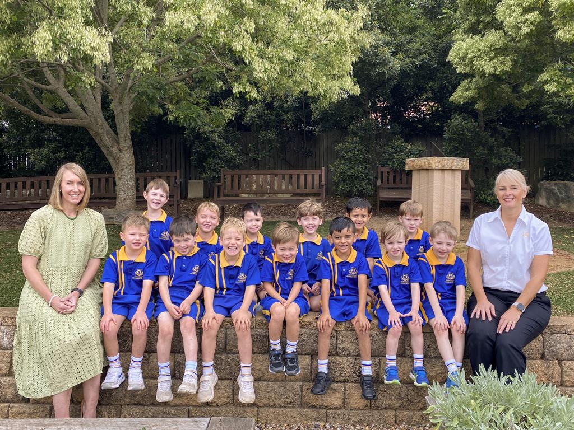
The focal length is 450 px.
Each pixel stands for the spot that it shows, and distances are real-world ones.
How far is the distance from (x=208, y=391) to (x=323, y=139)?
10660 millimetres

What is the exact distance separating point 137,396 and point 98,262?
3.03 feet

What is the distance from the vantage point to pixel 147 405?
9.91 feet

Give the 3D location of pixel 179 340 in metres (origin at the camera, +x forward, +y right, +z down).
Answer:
(2.98, -0.70, 0.82)

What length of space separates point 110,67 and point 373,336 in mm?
6948

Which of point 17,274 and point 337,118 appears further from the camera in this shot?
point 337,118

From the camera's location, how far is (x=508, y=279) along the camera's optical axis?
293cm

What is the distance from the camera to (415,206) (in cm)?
360

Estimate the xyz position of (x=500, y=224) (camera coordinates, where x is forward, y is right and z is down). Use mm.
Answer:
(2990, 1402, 61)

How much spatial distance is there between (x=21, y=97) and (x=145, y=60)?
5.66 m

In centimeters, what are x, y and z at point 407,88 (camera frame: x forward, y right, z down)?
(1190, 314, -332)

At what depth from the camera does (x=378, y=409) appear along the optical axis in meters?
2.99

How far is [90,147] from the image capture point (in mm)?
11891

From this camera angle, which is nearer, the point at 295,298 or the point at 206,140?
the point at 295,298

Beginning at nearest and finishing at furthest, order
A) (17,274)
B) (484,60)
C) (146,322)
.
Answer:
(146,322) < (17,274) < (484,60)

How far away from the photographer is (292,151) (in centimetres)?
1312

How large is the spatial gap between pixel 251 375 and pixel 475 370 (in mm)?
1389

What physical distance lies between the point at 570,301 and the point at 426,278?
2229 mm

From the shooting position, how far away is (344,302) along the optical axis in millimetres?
3055

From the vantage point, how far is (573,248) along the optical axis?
673 cm

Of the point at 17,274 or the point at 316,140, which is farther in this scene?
the point at 316,140

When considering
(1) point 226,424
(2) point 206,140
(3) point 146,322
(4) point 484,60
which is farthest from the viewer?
(2) point 206,140

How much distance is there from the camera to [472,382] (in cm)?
288
